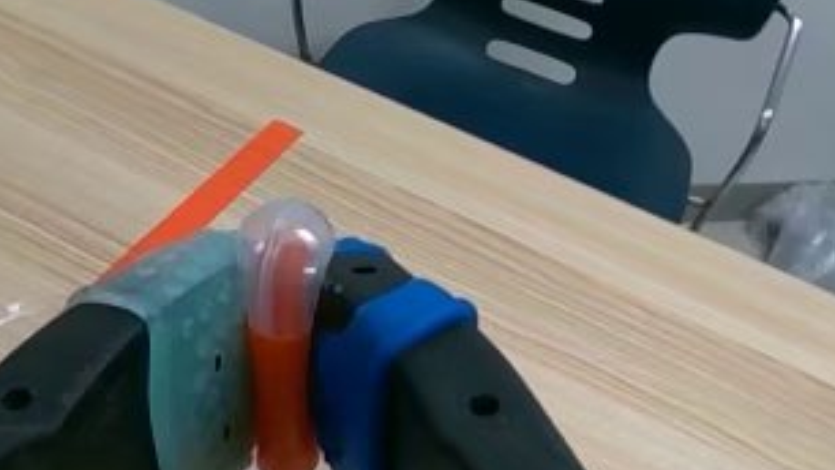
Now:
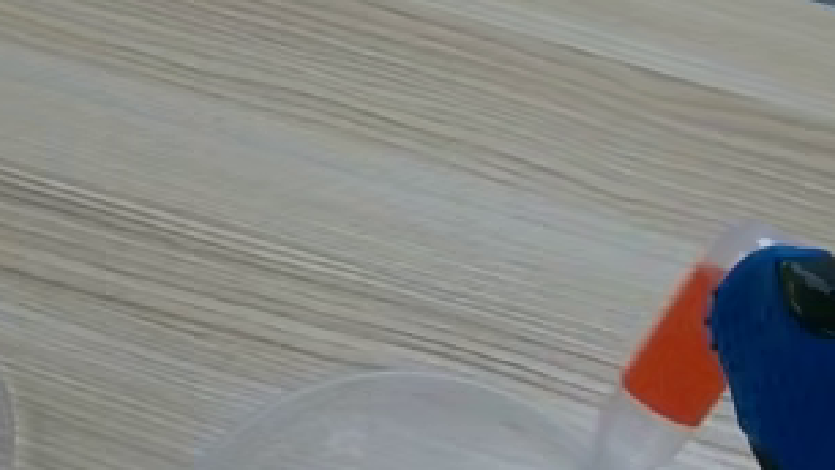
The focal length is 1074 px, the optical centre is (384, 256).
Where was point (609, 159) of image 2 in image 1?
[780, 439]
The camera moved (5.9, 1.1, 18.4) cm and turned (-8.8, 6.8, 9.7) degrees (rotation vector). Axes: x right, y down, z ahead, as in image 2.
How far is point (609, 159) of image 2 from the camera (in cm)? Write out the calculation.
Same point in image 1: (780, 439)
Lens distortion: small
With the camera's turn undone = (780, 439) rotated by (8.8, -6.8, -9.7) degrees = (648, 214)
Parallax in y = 214 - 159 = 55 px
Pixels from centre = 214 - 256 = -42 px
Depth = (focal length · move down - pixels from centre · move ahead) / parallax = (1074 · 1.1 - (-42) · 18.4) / 55 = (1181.4 - (-772.8)) / 55 = 1954.2 / 55 = 35.5 cm
